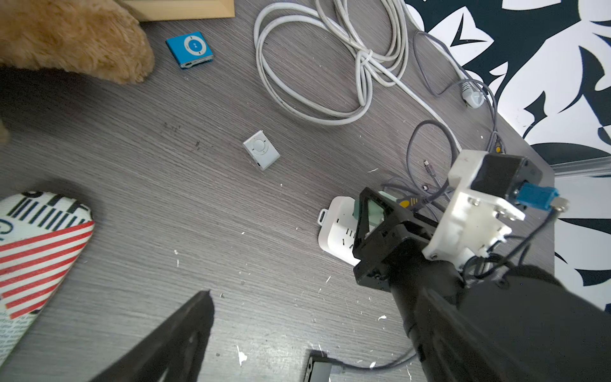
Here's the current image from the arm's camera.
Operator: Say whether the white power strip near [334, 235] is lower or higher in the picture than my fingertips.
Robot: Higher.
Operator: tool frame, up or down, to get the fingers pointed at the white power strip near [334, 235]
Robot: Down.
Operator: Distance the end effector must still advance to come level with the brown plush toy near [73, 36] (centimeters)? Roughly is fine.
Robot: About 14 centimeters.
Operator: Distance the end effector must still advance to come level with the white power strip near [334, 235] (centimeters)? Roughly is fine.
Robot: About 15 centimeters.
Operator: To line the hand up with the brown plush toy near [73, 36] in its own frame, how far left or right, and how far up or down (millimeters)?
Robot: 187 millimeters left, then 109 millimeters up.
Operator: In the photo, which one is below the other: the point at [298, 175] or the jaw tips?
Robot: The jaw tips.
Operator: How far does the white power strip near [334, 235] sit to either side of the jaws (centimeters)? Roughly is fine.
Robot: 3 centimeters right.
